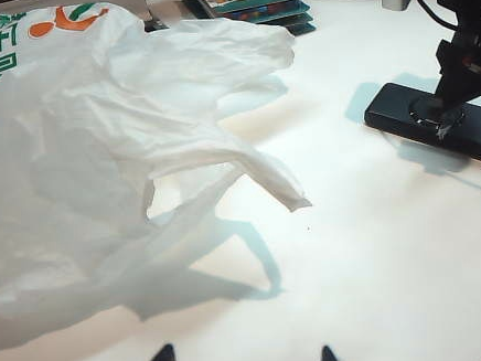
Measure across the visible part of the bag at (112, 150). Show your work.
Actual size ≈ 18.6 cm
Endpoints: (99, 3), (124, 273)
Size in pixels = √((124 − 99)² + (273 − 3)²) = 271 px
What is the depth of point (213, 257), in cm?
40.9
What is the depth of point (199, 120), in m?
0.288
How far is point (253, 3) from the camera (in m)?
0.674
